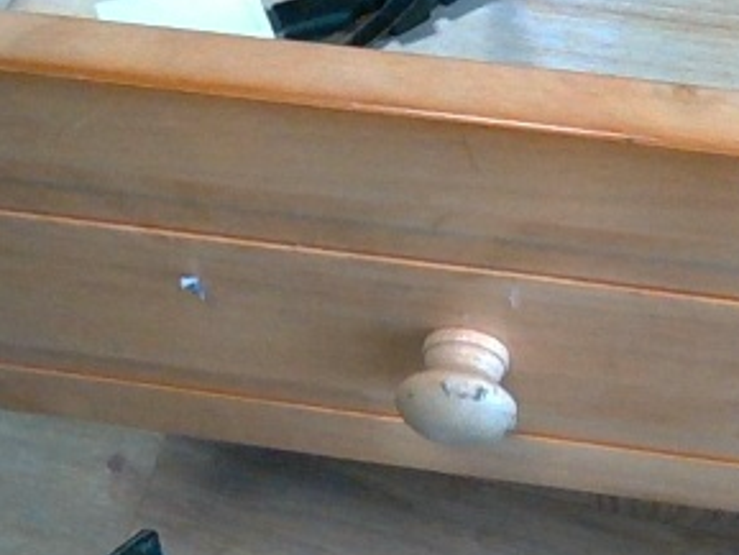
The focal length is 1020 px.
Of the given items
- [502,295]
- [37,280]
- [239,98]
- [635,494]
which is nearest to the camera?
[239,98]

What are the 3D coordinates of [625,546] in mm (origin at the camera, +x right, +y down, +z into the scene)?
(137, 144, 528)

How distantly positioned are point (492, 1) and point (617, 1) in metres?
0.041

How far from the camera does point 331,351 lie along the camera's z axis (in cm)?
23.2

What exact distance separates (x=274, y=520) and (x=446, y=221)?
0.406 metres

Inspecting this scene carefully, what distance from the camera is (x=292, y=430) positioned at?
274mm

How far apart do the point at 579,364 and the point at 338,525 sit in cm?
36.3

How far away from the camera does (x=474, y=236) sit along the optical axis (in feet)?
0.605

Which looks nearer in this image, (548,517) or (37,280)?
(37,280)

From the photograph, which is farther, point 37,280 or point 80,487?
point 80,487

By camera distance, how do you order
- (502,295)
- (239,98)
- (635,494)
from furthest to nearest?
(635,494), (502,295), (239,98)

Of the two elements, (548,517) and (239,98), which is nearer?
(239,98)

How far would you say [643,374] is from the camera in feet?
0.697

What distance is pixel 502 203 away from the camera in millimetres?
175

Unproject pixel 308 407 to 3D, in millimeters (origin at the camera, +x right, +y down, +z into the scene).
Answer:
(-15, 33, 260)

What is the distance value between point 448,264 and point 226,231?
0.043 m

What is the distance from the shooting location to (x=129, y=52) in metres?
0.172

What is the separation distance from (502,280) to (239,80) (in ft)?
0.203

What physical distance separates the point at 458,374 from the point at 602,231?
44 millimetres

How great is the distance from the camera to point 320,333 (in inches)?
8.89

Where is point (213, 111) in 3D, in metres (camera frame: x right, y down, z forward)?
(-0.025, -0.027, 0.171)

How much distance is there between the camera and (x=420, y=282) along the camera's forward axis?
0.201 metres

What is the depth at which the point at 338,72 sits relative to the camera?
6.56 inches
